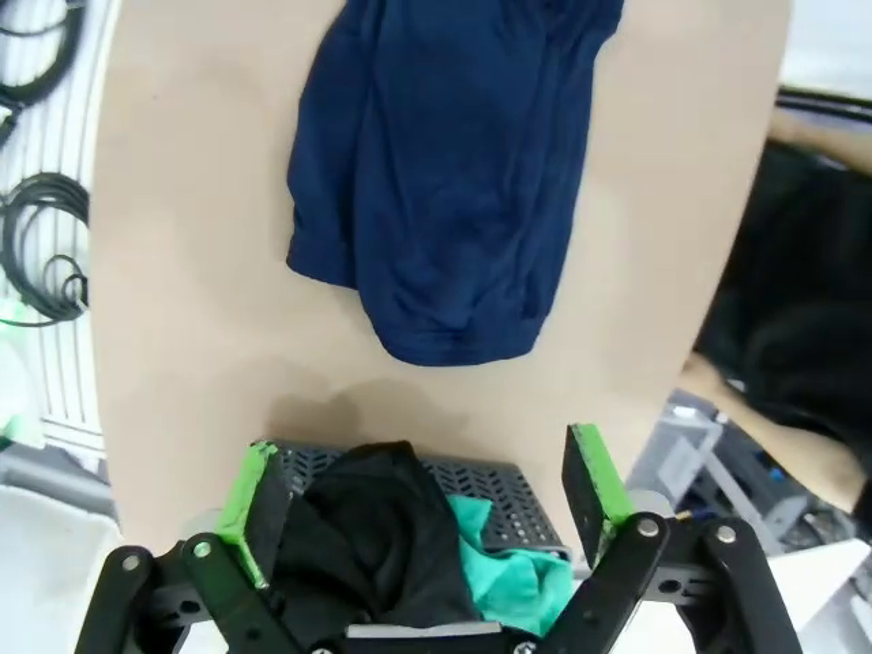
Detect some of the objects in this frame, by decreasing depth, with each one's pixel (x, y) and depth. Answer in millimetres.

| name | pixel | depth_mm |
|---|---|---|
| black cloth | [789, 318] | 452 |
| gray plastic basket | [518, 519] | 435 |
| coiled black cable | [41, 192] | 426 |
| teal cloth | [527, 590] | 424 |
| navy blue shirt | [438, 158] | 347 |
| black cloth | [374, 538] | 338 |

